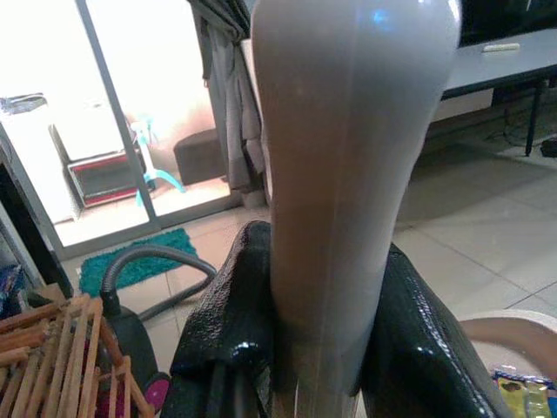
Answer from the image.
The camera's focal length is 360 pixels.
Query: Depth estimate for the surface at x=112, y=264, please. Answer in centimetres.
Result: 91.2cm.
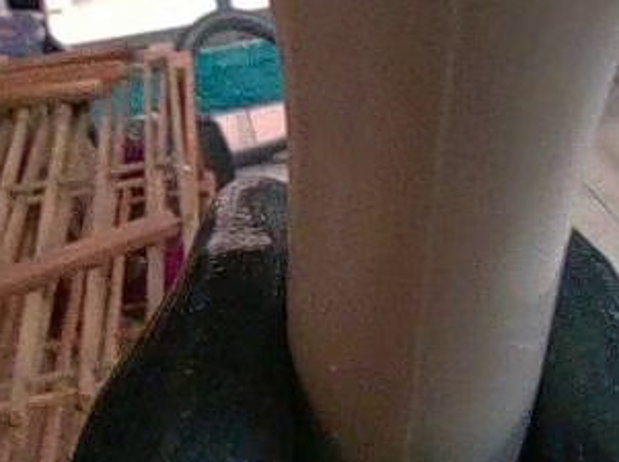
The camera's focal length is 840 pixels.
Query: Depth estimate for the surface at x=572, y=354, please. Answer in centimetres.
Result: 6.6cm.
